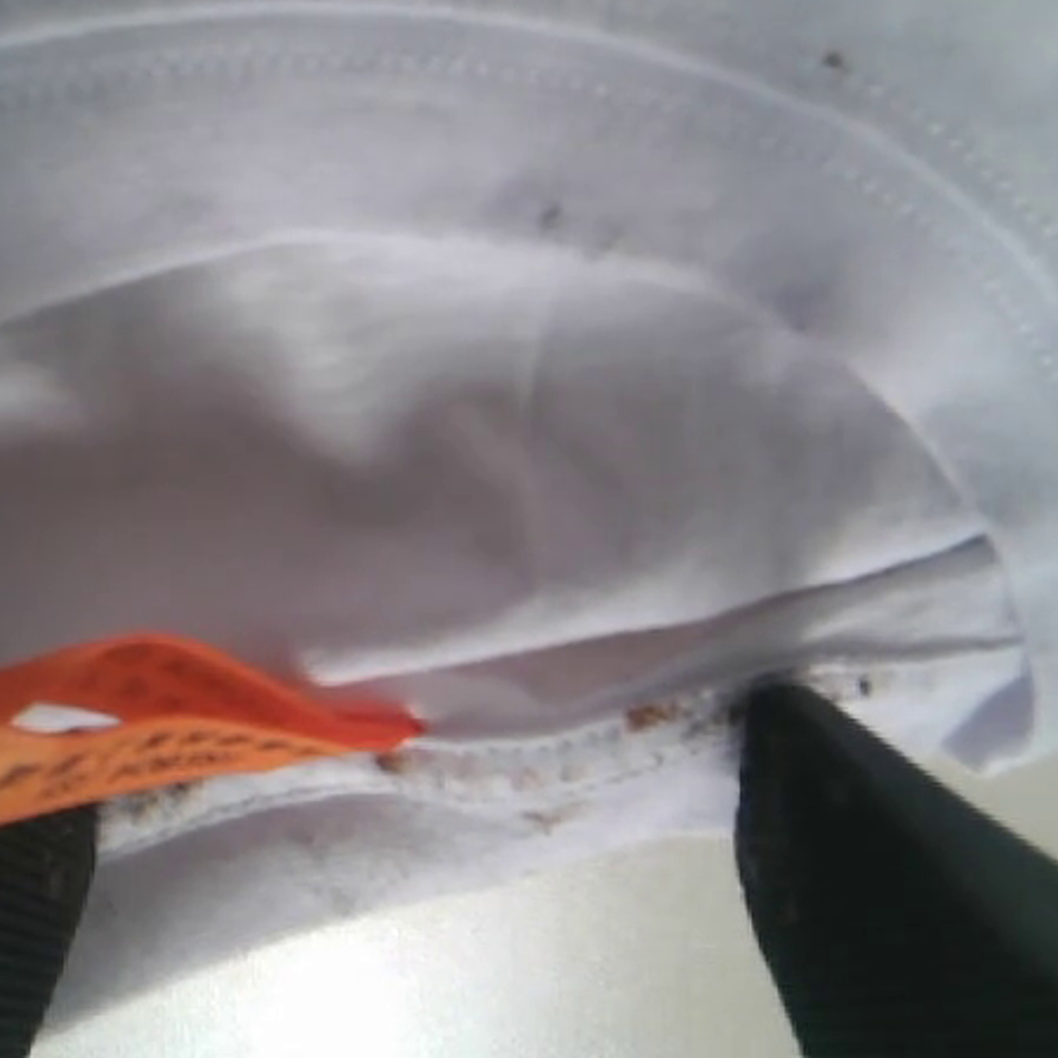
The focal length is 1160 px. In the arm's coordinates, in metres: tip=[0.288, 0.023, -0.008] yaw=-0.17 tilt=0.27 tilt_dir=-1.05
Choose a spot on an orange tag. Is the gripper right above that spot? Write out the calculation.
Orange tag: pixel (76, 726)
Spot straight below the gripper: (396, 715)
Gap right in the picture ≈ -0.031 m
Gap up in the picture ≈ 0.011 m
Picture right, in the arm's axes = (cos(yaw), sin(yaw)) = (cos(-0.17), sin(-0.17)) = (0.986, -0.169)
Picture up, in the arm's axes = (-sin(yaw), cos(yaw)) = (0.169, 0.986)
Move = gap right * picture right + gap up * picture up = -0.031 * (0.986, -0.169) + 0.011 * (0.169, 0.986) = (-0.029, 0.016) m
New position = tip + move = (0.288, 0.023) + (-0.029, 0.016) = (0.259, 0.039) m
Length of the move = sqrt((-0.029)^2 + 0.016^2) = 0.033 m
Lined up (within 0.02 m)? 0.033 >= 0.02, so no
